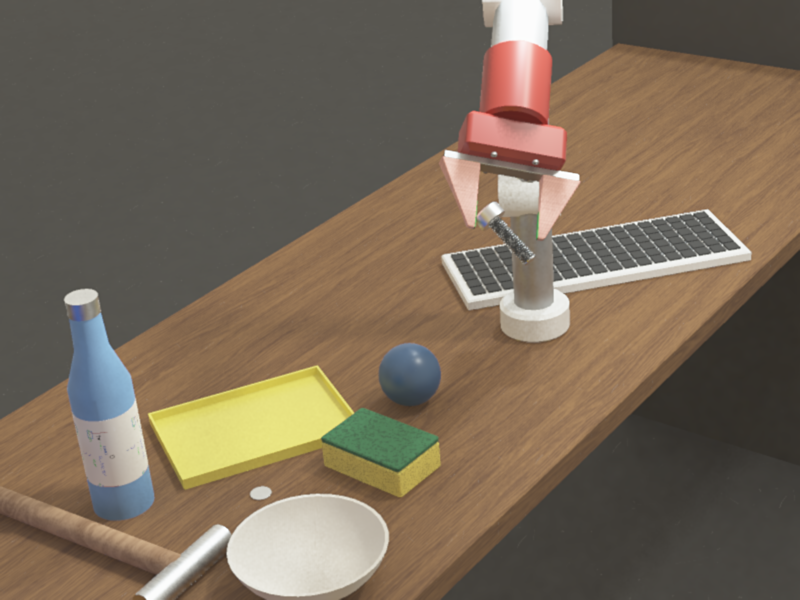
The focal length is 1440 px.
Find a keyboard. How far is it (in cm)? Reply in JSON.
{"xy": [603, 257], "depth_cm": 176.4}
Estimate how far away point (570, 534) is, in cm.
253.3
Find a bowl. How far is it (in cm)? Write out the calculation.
Location: (308, 548)
Endpoints: (228, 547), (386, 547)
Apparent span = 386 − 228 = 158 px
Physical span ≈ 14.1 cm
Distance from the camera = focal length × physical span / apparent span = 1440 × 14.1 / 158 = 128.5 cm
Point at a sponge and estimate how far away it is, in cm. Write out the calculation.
Location: (381, 451)
Endpoints: (329, 431), (431, 472)
Apparent span = √((431 − 329)² + (472 − 431)²) = 110 px
Physical span ≈ 11.1 cm
Distance from the camera = focal length × physical span / apparent span = 1440 × 11.1 / 110 = 145.3 cm
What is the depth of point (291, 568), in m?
1.304
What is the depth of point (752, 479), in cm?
263.2
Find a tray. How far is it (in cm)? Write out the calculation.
Location: (249, 426)
Endpoints: (165, 452), (342, 398)
Apparent span = √((342 − 165)² + (452 − 398)²) = 185 px
Physical span ≈ 19.7 cm
Distance from the camera = focal length × physical span / apparent span = 1440 × 19.7 / 185 = 153.3 cm
